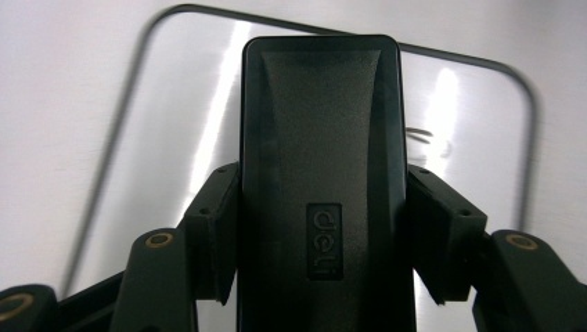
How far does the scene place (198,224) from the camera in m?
0.063

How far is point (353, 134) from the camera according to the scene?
80 mm

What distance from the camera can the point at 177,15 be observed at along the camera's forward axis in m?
0.129

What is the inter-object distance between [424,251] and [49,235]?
0.468 ft

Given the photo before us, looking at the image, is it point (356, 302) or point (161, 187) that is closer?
point (356, 302)

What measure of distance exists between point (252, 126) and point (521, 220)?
0.343 feet

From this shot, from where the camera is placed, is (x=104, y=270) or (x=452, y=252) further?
(x=104, y=270)

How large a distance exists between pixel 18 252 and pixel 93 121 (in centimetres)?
6.2

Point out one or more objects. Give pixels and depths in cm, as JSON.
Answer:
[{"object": "black box", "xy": [321, 159], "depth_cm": 7.9}]

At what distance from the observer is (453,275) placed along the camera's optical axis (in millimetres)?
65

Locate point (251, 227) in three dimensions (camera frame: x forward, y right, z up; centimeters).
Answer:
(7.6, -1.1, -1.6)

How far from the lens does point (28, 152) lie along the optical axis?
0.129 metres

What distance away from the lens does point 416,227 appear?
0.247 feet

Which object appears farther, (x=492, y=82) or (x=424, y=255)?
(x=492, y=82)

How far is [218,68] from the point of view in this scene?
4.91 inches

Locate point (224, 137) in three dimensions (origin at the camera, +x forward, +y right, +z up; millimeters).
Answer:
(121, -28, 11)

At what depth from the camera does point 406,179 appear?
3.11 inches

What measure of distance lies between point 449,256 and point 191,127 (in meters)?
0.101
